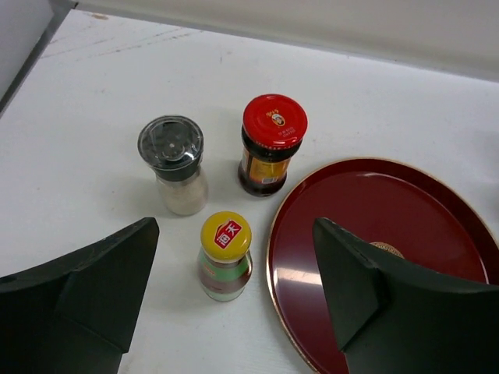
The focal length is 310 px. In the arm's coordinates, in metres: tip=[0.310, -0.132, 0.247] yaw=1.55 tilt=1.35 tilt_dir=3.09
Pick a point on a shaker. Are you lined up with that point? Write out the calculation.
Shaker: pixel (170, 144)
Going straight down, the gripper lands at: (228, 252)
Offset right in the picture ≈ -0.054 m
Offset up in the picture ≈ 0.117 m
Picture right, in the arm's axes = (cos(yaw), sin(yaw)) = (cos(1.55), sin(1.55)) = (0.021, 1.000)
Picture up, in the arm's axes = (-sin(yaw), cos(yaw)) = (-1.000, 0.021)
Move = offset right × picture right + offset up × picture up = -0.054 × (0.021, 1.000) + 0.117 × (-1.000, 0.021) = (-0.118, -0.052) m
New position = tip + move = (0.310, -0.132) + (-0.118, -0.052) = (0.192, -0.184) m
Distance to move = √((-0.118)² + (-0.052)²) = 0.129 m
Lined up (within 0.02 m)? 0.129 ≥ 0.02, so no
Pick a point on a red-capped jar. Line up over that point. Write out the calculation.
Red-capped jar: pixel (274, 120)
Going straight down, the gripper lands at: (228, 252)
Offset right in the picture ≈ 0.047 m
Offset up in the picture ≈ 0.148 m
Picture right, in the arm's axes = (cos(yaw), sin(yaw)) = (cos(1.55), sin(1.55)) = (0.021, 1.000)
Picture up, in the arm's axes = (-sin(yaw), cos(yaw)) = (-1.000, 0.021)
Move = offset right × picture right + offset up × picture up = 0.047 × (0.021, 1.000) + 0.148 × (-1.000, 0.021) = (-0.147, 0.050) m
New position = tip + move = (0.310, -0.132) + (-0.147, 0.050) = (0.163, -0.082) m
Distance to move = √((-0.147)² + 0.050²) = 0.155 m
Lined up to begin with (within 0.02 m)? 0.155 ≥ 0.02, so no
